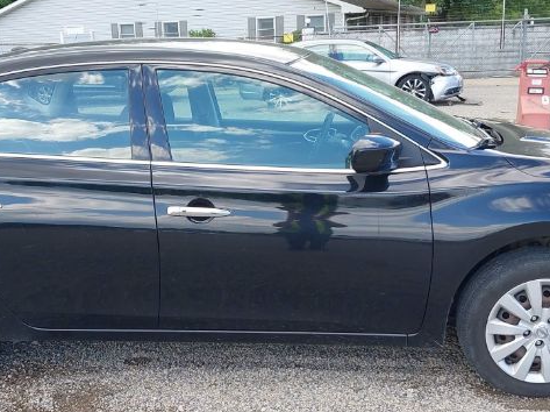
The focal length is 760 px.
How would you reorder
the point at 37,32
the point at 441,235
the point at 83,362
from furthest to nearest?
the point at 37,32 → the point at 83,362 → the point at 441,235

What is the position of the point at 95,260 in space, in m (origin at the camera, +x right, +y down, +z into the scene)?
(-0.87, 0.26, 3.68)

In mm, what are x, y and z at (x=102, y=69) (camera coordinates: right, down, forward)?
(-858, -680, 3794)

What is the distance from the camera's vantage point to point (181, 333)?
3771mm

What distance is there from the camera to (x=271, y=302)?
12.0 feet

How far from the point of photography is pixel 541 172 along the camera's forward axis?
3600 millimetres

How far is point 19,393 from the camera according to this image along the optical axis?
3820 mm

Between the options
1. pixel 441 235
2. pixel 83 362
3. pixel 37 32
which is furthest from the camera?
pixel 37 32

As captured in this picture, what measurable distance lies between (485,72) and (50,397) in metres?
26.0

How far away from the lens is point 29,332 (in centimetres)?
383

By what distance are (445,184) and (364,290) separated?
0.62 m

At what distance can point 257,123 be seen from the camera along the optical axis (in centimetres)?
376

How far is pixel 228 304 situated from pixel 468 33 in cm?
2563

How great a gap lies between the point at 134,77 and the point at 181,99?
0.26 metres

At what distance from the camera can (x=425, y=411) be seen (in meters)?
3.59

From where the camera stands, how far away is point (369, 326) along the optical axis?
145 inches

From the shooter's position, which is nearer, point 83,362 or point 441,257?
point 441,257

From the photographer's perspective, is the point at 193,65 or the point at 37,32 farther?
the point at 37,32

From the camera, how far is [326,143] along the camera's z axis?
12.1ft

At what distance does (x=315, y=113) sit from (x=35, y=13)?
3238cm

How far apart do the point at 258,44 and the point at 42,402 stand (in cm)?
228

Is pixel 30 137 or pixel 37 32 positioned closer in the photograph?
pixel 30 137

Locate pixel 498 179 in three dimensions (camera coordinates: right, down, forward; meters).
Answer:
(1.03, -0.12, 3.58)
